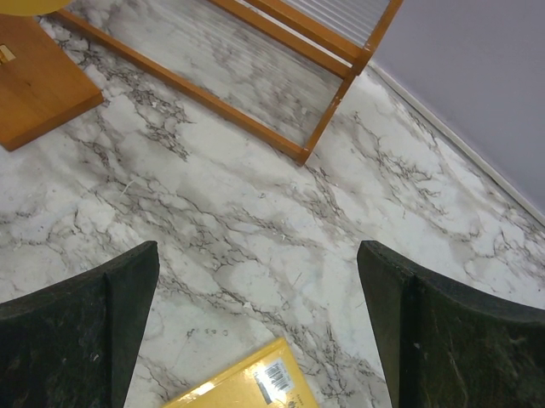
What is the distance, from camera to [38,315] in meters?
0.072

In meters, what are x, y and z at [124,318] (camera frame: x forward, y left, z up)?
(0.112, 0.050, -0.038)

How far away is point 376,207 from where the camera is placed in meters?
0.452

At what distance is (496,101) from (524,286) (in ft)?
0.864

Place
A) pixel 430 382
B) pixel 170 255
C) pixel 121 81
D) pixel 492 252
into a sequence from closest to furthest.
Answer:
pixel 430 382 < pixel 170 255 < pixel 121 81 < pixel 492 252

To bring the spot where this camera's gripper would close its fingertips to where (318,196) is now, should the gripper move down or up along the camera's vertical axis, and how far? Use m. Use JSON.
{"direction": "up", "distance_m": 0.030}

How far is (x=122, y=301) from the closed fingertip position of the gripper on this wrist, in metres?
0.060

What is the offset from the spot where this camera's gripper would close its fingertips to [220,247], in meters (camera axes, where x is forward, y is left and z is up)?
(0.237, 0.055, -0.030)

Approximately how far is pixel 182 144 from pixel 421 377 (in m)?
0.387

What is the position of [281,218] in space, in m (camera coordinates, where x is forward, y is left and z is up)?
(0.416, -0.009, -0.015)

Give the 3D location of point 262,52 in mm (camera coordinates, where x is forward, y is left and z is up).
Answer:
(505, 17, 232)

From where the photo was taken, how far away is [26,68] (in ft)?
1.281

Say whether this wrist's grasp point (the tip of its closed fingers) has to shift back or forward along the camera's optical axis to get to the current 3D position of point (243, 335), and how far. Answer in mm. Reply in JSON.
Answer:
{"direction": "forward", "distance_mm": 208}

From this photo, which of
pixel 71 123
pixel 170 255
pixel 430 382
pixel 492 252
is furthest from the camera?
pixel 492 252

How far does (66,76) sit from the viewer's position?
399 mm

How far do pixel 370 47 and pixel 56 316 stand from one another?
325mm

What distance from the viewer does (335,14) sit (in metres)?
0.423

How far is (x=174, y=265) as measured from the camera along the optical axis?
0.367 metres

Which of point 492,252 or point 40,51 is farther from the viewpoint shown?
point 492,252

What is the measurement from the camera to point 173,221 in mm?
384

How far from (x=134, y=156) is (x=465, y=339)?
0.401 metres

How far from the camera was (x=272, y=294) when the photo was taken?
0.380 m

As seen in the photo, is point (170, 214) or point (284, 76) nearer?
point (170, 214)

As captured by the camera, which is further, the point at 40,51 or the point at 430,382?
the point at 40,51

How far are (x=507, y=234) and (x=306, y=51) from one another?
1.290ft

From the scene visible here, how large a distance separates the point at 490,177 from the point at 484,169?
0.015 metres

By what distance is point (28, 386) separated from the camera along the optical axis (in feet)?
0.226
